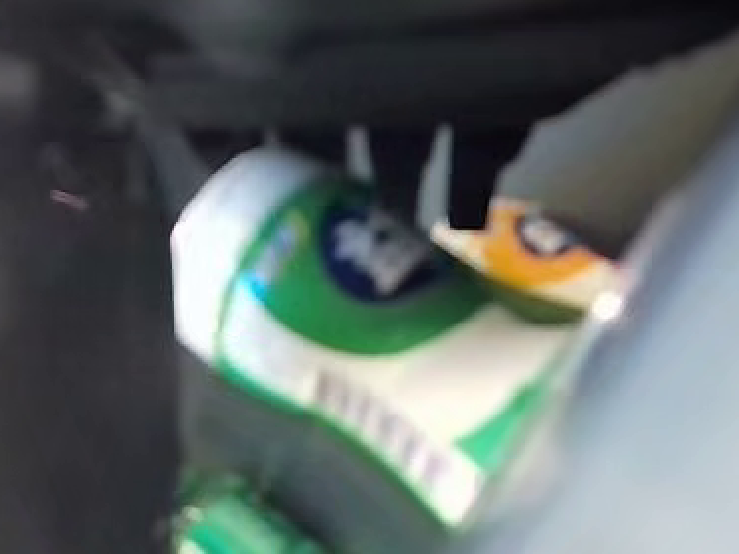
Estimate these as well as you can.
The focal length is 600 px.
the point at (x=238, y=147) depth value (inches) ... 5
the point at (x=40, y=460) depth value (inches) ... 2
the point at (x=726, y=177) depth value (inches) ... 2
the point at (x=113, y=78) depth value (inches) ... 2
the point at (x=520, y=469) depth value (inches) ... 3
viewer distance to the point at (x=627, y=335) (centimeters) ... 6
